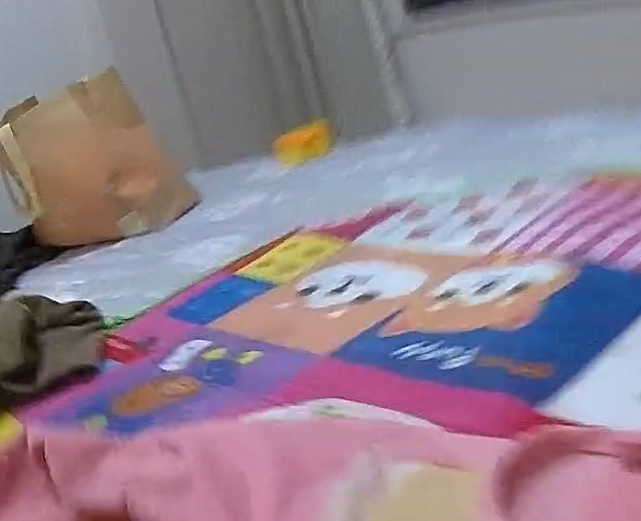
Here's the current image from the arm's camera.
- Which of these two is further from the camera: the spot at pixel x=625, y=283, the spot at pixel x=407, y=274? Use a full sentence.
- Out of the spot at pixel x=625, y=283 and the spot at pixel x=407, y=274, the one further from the camera is the spot at pixel x=407, y=274.
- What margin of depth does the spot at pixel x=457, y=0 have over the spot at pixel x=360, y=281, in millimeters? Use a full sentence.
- Compared with the spot at pixel x=360, y=281, the spot at pixel x=457, y=0 is farther from the lens by 1528 mm.
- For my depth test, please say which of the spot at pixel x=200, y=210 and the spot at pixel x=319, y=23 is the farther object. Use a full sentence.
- For the spot at pixel x=200, y=210 versus the spot at pixel x=319, y=23, the deeper object is the spot at pixel x=319, y=23.
